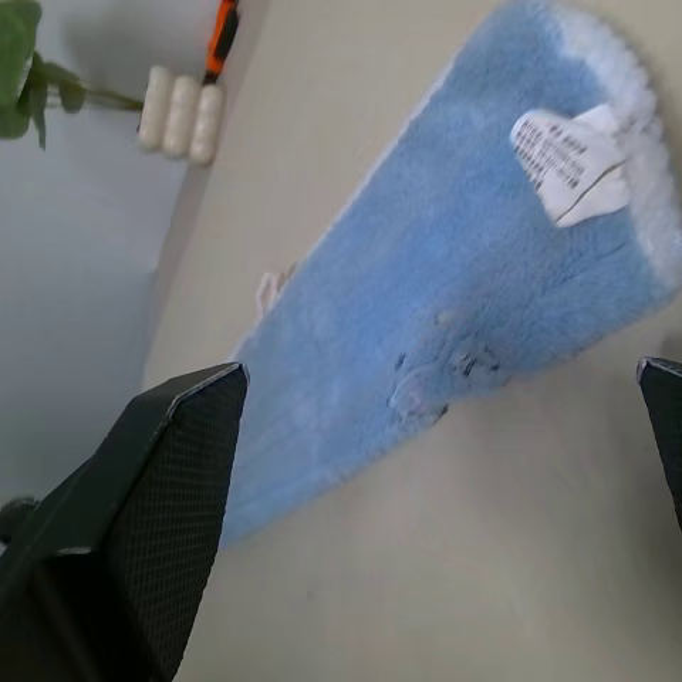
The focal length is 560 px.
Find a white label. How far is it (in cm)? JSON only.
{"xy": [576, 162], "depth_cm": 12.5}
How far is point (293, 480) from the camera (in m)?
0.255
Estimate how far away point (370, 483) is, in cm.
20.2
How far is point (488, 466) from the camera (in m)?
0.147
